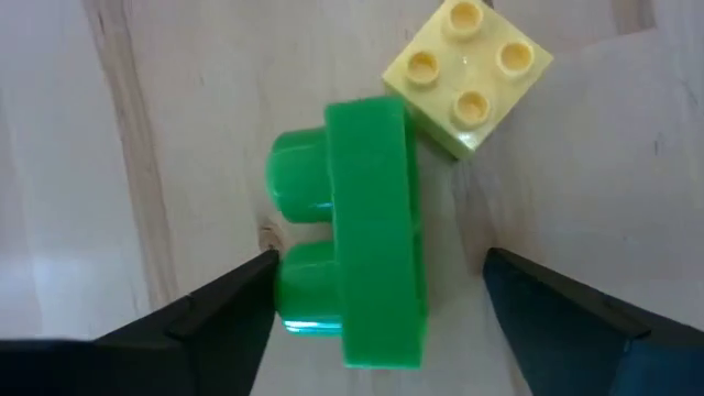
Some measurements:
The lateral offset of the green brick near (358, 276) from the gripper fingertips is 1 centimeter left.
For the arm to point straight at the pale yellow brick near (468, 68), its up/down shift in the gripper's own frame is 6 centimeters up.
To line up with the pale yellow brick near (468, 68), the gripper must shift right.
